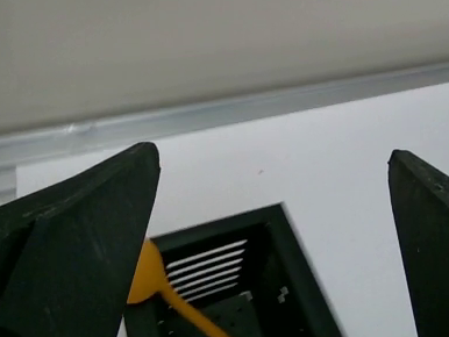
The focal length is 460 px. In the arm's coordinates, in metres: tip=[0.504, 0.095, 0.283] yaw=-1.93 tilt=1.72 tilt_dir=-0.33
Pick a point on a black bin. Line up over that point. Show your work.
Black bin: pixel (216, 227)
Where the gripper would land: below the picture
Gap right in the picture ≈ -0.020 m
Gap up in the picture ≈ 0.057 m
Picture right, in the arm's axes = (cos(yaw), sin(yaw)) = (cos(-1.93), sin(-1.93)) = (-0.352, -0.936)
Picture up, in the arm's axes = (-sin(yaw), cos(yaw)) = (0.936, -0.352)
Move = gap right · picture right + gap up · picture up = -0.020 · (-0.352, -0.936) + 0.057 · (0.936, -0.352) = (0.060, -0.001) m
Goal = tip + move = (0.504, 0.095) + (0.060, -0.001) = (0.564, 0.094) m
Distance to move = √(0.060² + (-0.001)²) = 0.060 m
Lined up before moving (within 0.02 m)? 0.060 ≥ 0.02, so no
